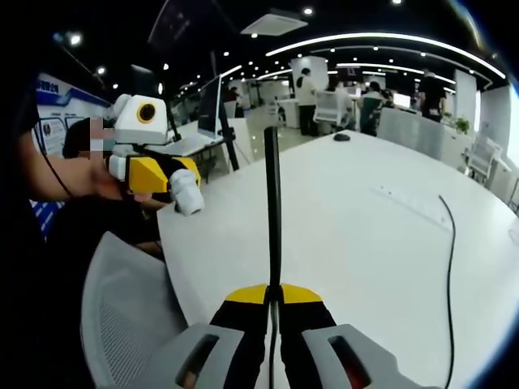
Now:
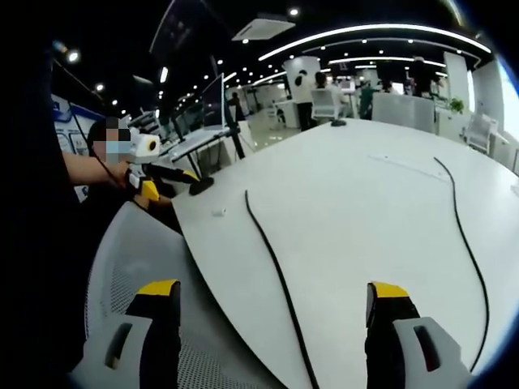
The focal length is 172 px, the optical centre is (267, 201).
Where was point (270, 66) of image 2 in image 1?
[277, 62]
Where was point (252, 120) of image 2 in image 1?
[252, 115]
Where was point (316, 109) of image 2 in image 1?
[319, 112]
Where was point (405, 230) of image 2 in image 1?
[393, 292]
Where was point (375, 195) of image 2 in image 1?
[371, 244]
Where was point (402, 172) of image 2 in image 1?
[404, 213]
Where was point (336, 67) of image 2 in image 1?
[343, 71]
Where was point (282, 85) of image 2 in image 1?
[287, 82]
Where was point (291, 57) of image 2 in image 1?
[299, 55]
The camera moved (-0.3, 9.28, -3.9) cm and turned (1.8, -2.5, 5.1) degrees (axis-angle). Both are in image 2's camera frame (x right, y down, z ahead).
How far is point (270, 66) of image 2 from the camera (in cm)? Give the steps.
Same point in image 1: (277, 62)
Lens distortion: too large to triangulate
Depth ≈ 457.4 cm
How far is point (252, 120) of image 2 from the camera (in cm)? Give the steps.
Same point in image 1: (252, 115)
Lens distortion: too large to triangulate
Depth ≈ 515.6 cm
